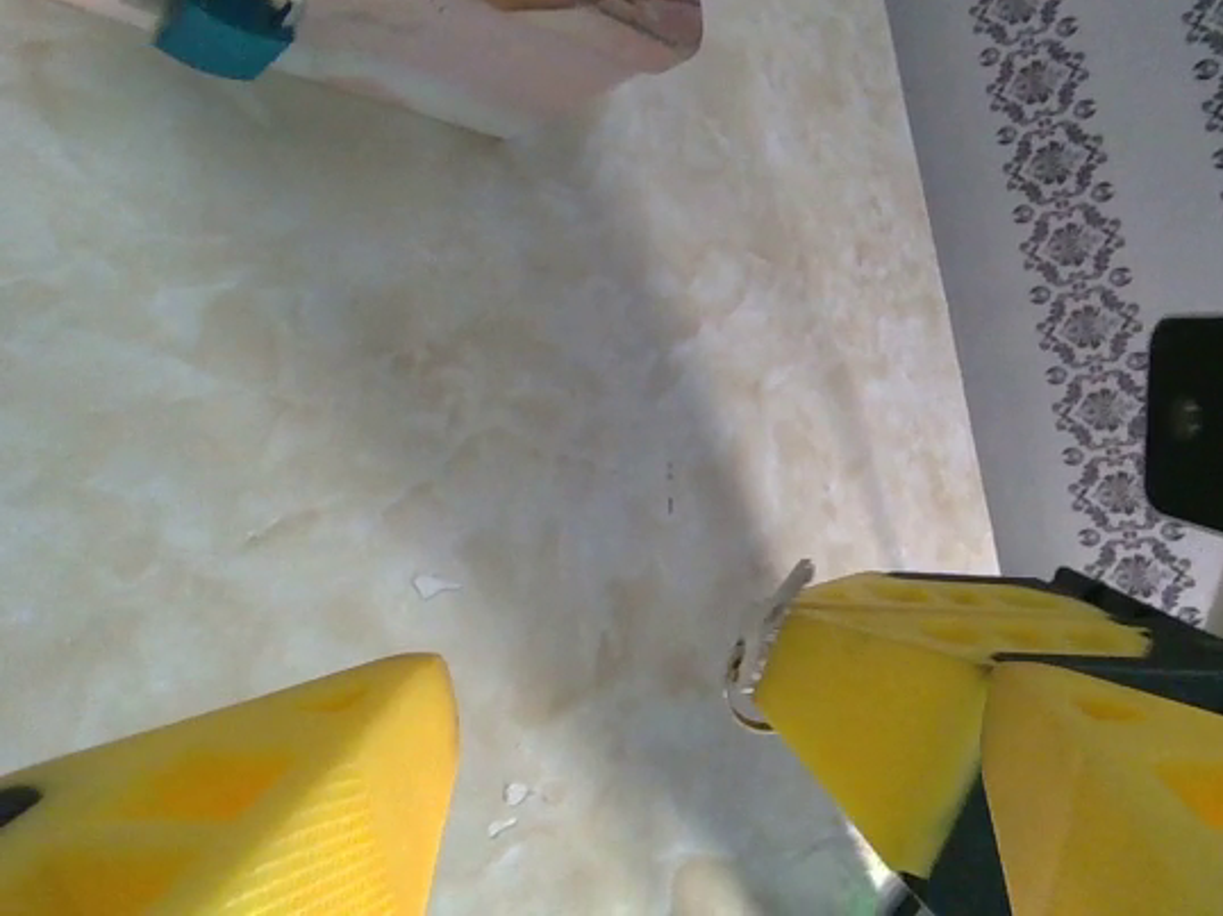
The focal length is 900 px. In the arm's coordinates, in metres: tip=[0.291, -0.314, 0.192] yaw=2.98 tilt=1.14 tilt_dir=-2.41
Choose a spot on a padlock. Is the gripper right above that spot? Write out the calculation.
Padlock: pixel (230, 23)
Going straight down, the gripper lands at: (68, 690)
Error right in the picture: about -0.013 m (measured in the arm's xy plane; from this camera angle, the point appears right of the landing spot)
Error up in the picture: about 0.147 m
Picture right, in the arm's axes = (cos(yaw), sin(yaw)) = (cos(2.98), sin(2.98)) = (-0.987, 0.161)
Picture up, in the arm's axes = (-sin(yaw), cos(yaw)) = (-0.161, -0.987)
Move = error right * picture right + error up * picture up = -0.013 * (-0.987, 0.161) + 0.147 * (-0.161, -0.987) = (-0.011, -0.147) m
Goal = tip + move = (0.291, -0.314) + (-0.011, -0.147) = (0.280, -0.461) m
Distance to move = sqrt((-0.011)^2 + (-0.147)^2) = 0.147 m
Lined up (within 0.02 m)? 0.147 >= 0.02, so no
